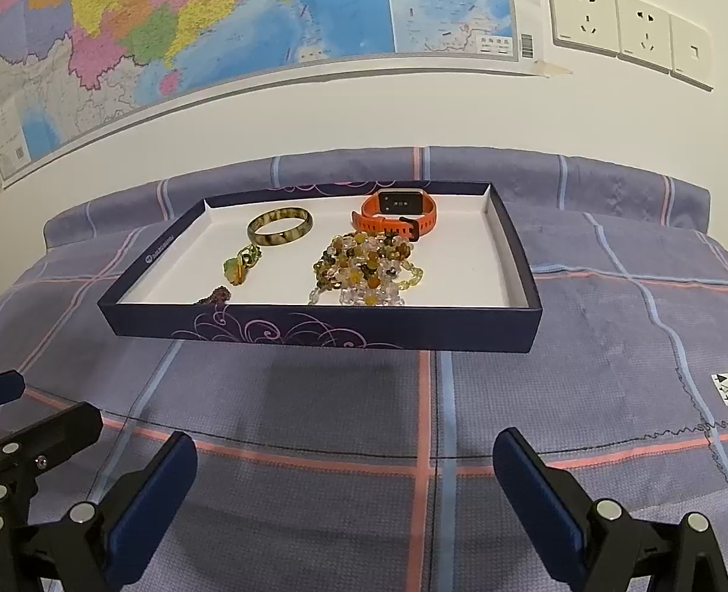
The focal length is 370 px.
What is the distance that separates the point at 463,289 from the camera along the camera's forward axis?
9.58 inches

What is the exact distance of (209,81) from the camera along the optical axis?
36.7 centimetres

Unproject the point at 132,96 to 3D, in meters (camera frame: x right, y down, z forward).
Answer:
(-0.307, -0.282, 0.376)

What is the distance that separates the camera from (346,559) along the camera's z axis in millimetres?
114

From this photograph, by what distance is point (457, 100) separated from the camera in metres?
0.361

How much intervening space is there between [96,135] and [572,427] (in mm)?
645

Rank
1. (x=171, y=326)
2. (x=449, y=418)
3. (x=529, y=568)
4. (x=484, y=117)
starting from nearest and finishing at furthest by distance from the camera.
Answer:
(x=529, y=568), (x=449, y=418), (x=171, y=326), (x=484, y=117)

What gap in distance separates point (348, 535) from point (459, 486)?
0.050 metres

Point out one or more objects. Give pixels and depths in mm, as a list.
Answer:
- purple checked bedspread (611, 327): 198 mm
- dark blue cardboard tray (317, 330): 205 mm

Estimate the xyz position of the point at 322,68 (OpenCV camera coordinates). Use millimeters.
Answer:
(-42, -257, 355)

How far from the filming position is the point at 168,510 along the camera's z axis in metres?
0.077

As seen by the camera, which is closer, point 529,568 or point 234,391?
point 529,568

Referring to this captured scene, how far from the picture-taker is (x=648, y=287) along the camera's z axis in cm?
22.6

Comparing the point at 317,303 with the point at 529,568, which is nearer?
the point at 529,568

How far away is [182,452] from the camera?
93 mm

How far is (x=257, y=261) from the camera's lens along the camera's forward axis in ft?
0.977

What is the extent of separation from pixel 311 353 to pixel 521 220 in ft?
0.767

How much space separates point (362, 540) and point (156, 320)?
0.630 feet
